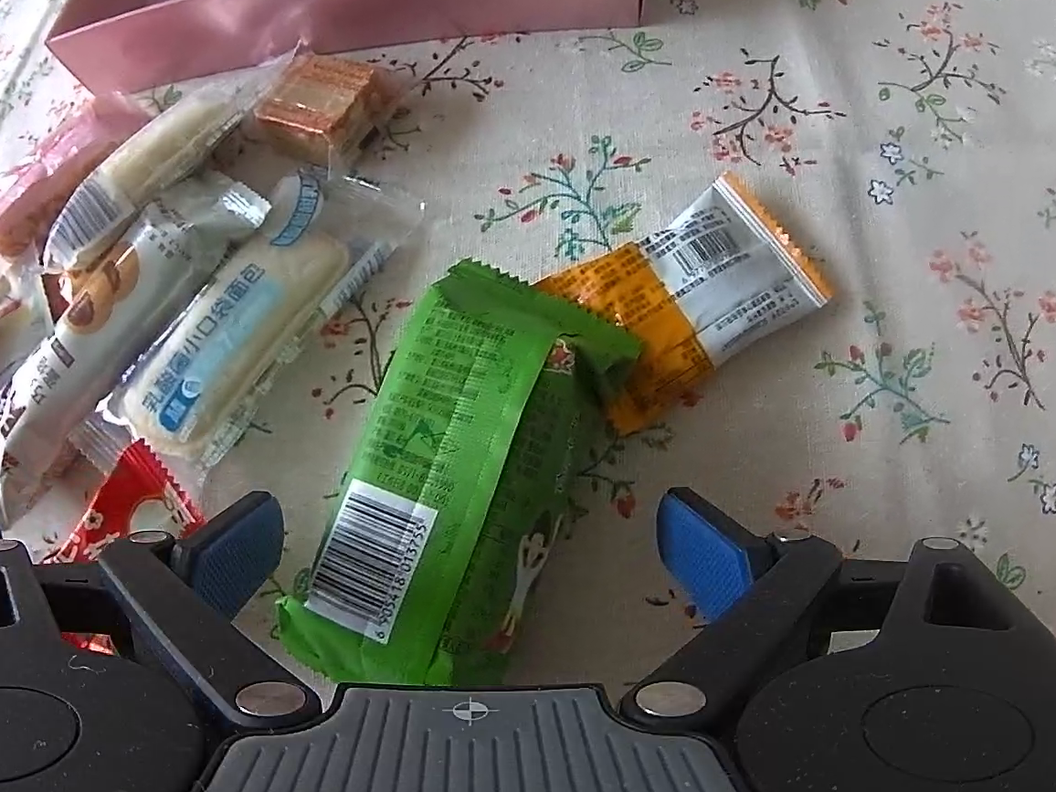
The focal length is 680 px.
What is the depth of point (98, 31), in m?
0.235
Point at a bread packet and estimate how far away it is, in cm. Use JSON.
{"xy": [233, 336], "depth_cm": 19.3}
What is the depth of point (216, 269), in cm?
20.7
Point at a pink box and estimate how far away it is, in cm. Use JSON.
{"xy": [379, 7], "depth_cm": 23.3}
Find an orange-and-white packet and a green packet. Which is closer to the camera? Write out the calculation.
Orange-and-white packet: at (709, 290), depth: about 17.7 cm
Green packet: at (461, 446), depth: about 14.5 cm
Compare the depths: 14.5 < 17.7
Answer: green packet
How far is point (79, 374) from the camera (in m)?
0.193
